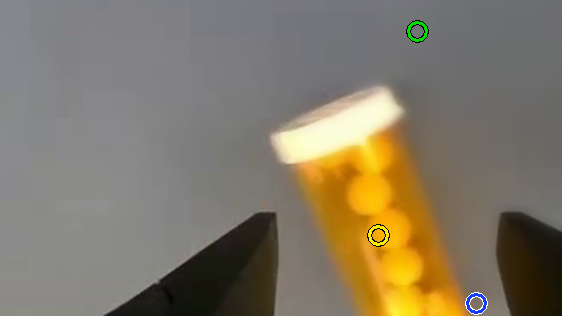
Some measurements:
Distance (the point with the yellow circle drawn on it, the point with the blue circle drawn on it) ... 35 mm.
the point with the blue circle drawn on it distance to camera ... 128 mm.
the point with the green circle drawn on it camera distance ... 119 mm.
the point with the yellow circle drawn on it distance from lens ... 115 mm.
